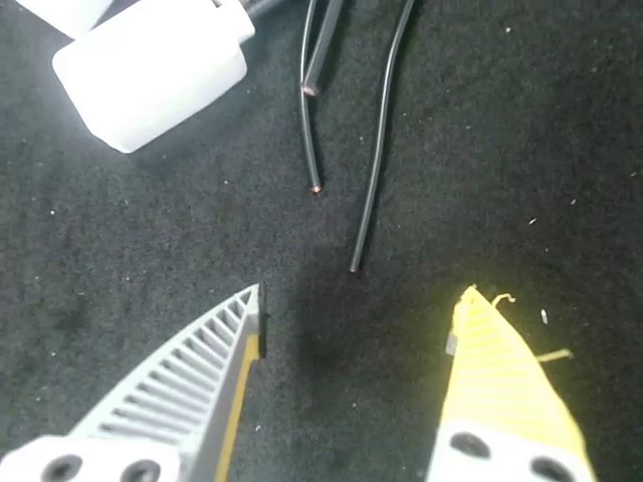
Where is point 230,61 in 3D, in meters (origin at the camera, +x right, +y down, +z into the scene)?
(-0.023, -0.051, 0.136)

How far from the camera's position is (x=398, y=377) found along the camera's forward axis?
5.44 inches

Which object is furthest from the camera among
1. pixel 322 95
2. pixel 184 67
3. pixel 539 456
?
pixel 322 95

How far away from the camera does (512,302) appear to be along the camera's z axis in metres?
0.14

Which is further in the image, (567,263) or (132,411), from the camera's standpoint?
(567,263)

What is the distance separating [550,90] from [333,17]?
0.238 ft

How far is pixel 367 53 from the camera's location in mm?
150

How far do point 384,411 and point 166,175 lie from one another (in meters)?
0.10

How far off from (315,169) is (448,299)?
0.188 ft

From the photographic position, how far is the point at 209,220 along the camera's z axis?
0.15m

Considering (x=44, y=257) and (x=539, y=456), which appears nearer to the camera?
(x=539, y=456)

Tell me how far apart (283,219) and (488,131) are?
70 millimetres

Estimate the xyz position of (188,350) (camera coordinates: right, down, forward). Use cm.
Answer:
(-2.6, 2.5, 9.8)

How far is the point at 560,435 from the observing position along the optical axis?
77 millimetres

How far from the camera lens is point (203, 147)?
0.499 ft

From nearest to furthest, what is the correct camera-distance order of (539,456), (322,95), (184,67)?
(539,456), (184,67), (322,95)

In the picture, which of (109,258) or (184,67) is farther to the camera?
(109,258)

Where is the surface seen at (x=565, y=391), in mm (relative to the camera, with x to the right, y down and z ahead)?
(74, 45, 133)

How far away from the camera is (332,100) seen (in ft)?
0.49

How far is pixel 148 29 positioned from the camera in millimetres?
127

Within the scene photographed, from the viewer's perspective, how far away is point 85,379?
0.482 feet

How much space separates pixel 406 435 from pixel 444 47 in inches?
4.78

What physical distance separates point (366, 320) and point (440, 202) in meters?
0.04
